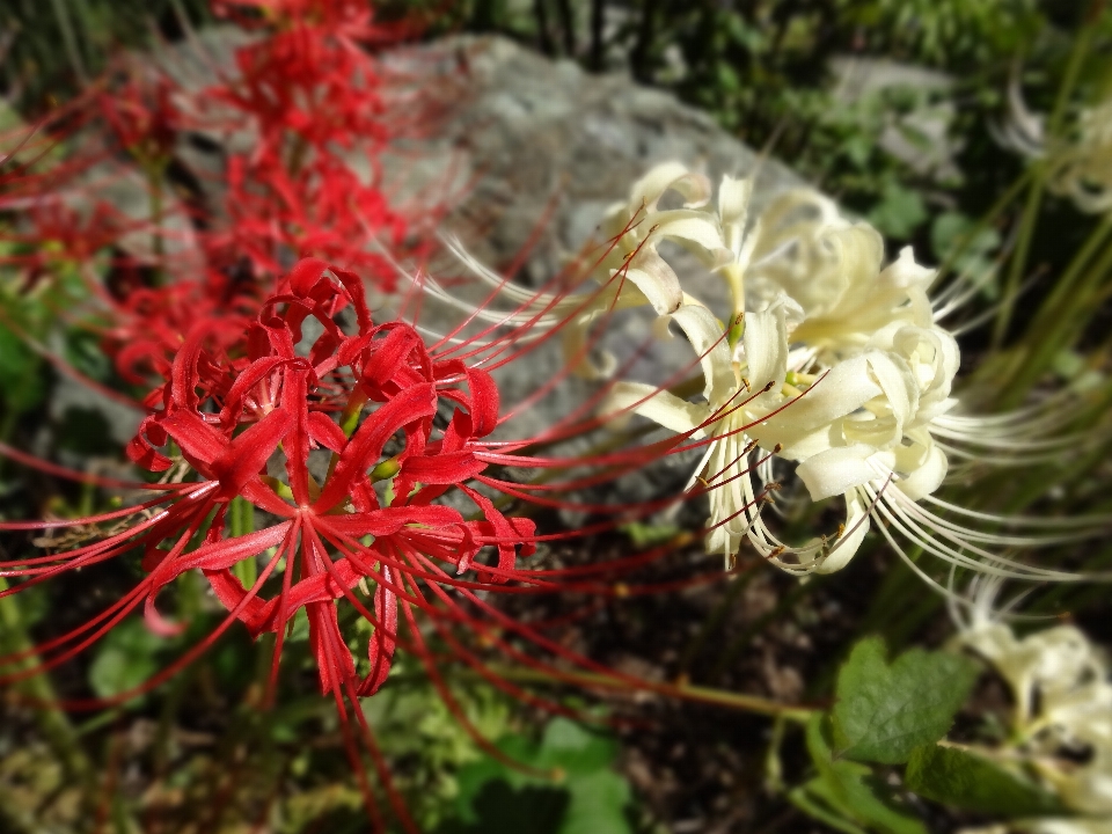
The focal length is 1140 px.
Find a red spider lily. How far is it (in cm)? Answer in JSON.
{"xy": [305, 218], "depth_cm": 66.0}
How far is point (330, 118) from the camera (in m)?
0.719
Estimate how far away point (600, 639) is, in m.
0.762
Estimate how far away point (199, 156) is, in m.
0.977
